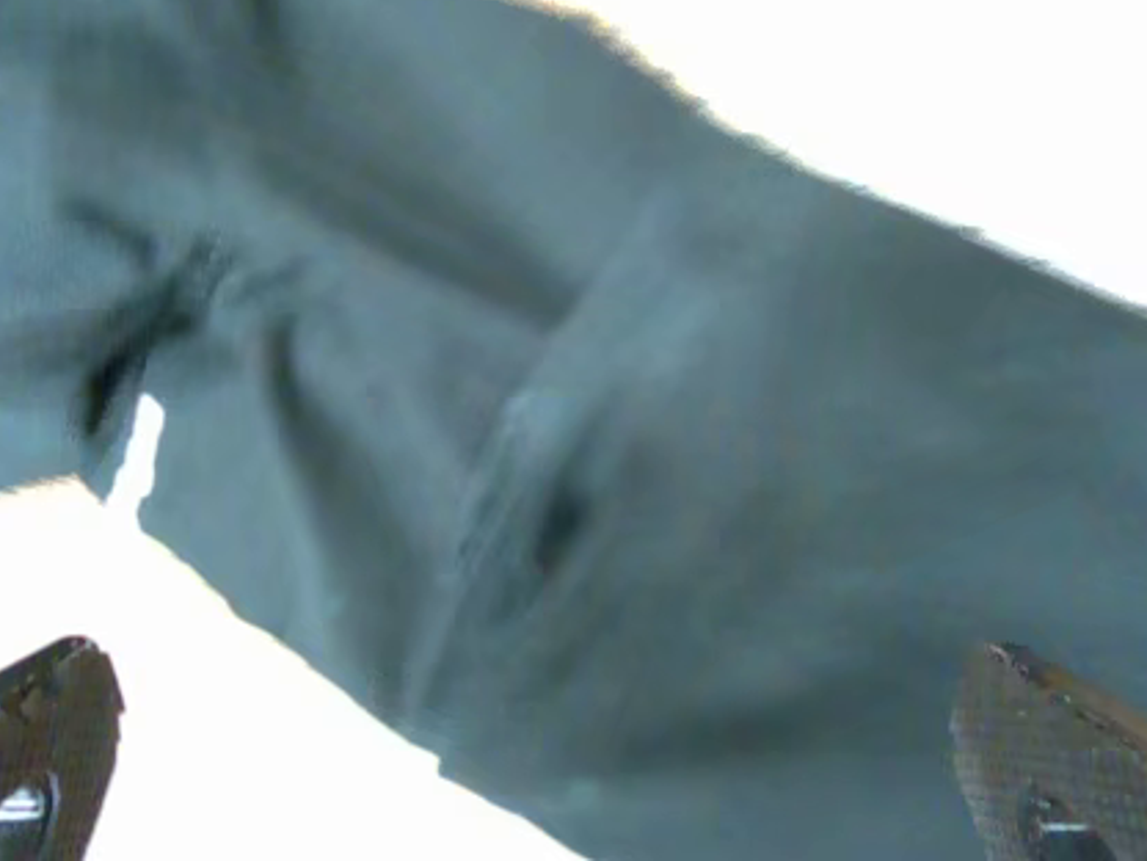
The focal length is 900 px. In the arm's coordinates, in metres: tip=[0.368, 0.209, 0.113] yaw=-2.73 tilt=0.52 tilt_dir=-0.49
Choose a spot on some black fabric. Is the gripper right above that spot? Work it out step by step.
Black fabric: at (649, 445)
Spot straight below the gripper: (700, 510)
Gap right in the image ≈ -0.011 m
Gap up in the image ≈ 0.014 m
Image right, in the arm's axes = (cos(yaw), sin(yaw)) = (cos(-2.73), sin(-2.73)) = (-0.916, -0.400)
Image up, in the arm's axes = (-sin(yaw), cos(yaw)) = (0.400, -0.916)
Move = gap right * image right + gap up * image up = -0.011 * (-0.916, -0.400) + 0.014 * (0.400, -0.916) = (0.016, -0.008) m
New position = tip + move = (0.368, 0.209) + (0.016, -0.008) = (0.384, 0.201) m
Distance to move = sqrt(0.016^2 + (-0.008)^2) = 0.018 m
Lined up (within 0.02 m)? 0.018 < 0.02, so yes
